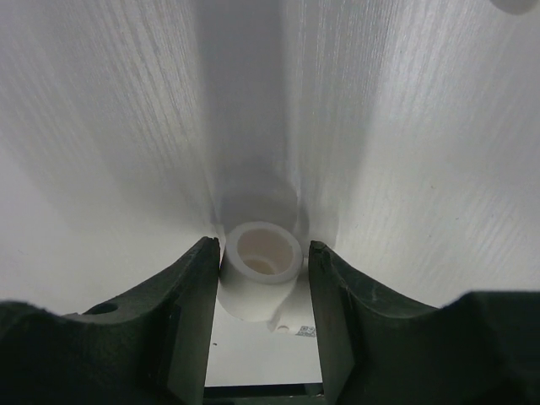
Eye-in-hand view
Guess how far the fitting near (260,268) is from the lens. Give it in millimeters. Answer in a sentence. The depth is 135 mm.
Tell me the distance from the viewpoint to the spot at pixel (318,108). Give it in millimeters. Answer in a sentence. The depth is 110 mm.
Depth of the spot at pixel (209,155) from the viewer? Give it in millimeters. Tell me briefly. Estimated at 123 mm.
